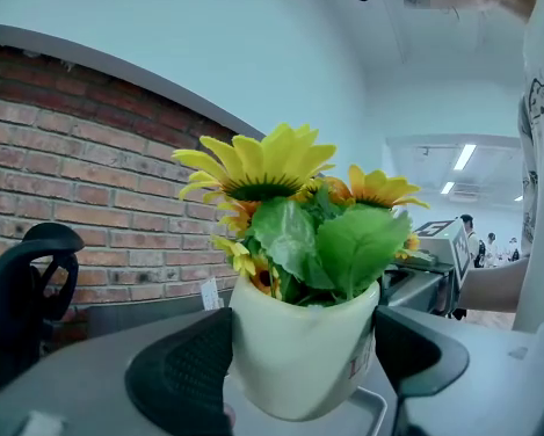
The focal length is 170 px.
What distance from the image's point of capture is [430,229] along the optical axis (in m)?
0.165

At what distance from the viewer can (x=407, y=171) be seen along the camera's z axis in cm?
332.3

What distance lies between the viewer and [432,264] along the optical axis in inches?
5.35

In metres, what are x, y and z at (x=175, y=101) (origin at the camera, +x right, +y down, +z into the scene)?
(-0.319, -0.372, 0.489)

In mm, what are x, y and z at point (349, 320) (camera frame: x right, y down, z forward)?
(30, 41, 58)

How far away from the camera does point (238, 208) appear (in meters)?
0.082

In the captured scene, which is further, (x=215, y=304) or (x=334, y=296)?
(x=215, y=304)

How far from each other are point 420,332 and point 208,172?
4.06 inches

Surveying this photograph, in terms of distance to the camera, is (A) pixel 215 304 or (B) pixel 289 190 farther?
(A) pixel 215 304

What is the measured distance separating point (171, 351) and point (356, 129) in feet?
5.758

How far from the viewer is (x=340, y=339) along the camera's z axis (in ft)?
0.188

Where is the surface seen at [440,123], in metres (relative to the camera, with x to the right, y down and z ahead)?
(1.450, -0.896, 1.025)

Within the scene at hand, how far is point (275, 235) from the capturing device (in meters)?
0.065

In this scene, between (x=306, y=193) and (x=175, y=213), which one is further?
(x=175, y=213)

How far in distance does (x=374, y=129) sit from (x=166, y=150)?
5.732 ft

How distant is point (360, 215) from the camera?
2.32 inches

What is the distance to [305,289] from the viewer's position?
6.5cm

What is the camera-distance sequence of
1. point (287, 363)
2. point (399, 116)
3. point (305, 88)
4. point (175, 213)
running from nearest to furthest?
point (287, 363), point (175, 213), point (305, 88), point (399, 116)

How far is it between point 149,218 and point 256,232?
0.592 m

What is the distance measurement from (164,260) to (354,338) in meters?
0.641

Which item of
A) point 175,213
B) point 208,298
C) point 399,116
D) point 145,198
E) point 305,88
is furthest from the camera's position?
point 399,116

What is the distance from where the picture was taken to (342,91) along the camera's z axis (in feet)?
3.708

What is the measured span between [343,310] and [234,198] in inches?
2.57
